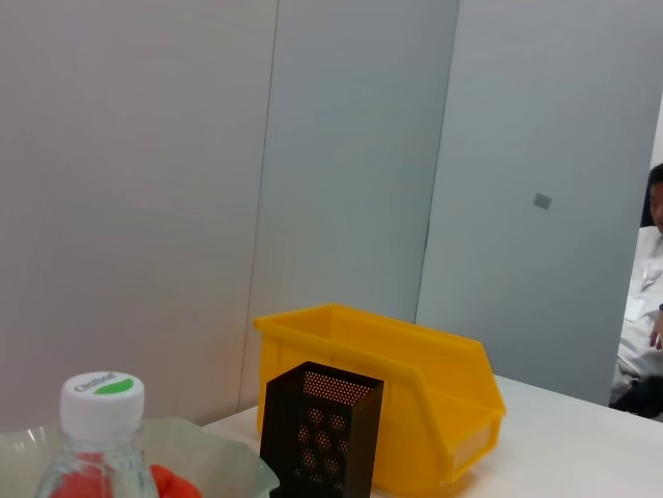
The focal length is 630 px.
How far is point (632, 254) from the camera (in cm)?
110.8
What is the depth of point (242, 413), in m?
0.685
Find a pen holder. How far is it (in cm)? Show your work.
Pixel: (321, 422)
Edges: (263, 427), (376, 438)
Span in the image = √((376 - 263)² + (438 - 427)²) = 114 px
True span ≈ 9.1 cm
Depth = focal length · true span / span in the image = 630 · 9.1 / 114 = 50.3 cm
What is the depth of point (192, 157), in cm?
57.8
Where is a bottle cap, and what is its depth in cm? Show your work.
Pixel: (102, 404)
Edges: (102, 372), (102, 441)
Span in the image = 441 - 372 = 69 px
True span ≈ 2.9 cm
Depth = focal length · true span / span in the image = 630 · 2.9 / 69 = 26.5 cm
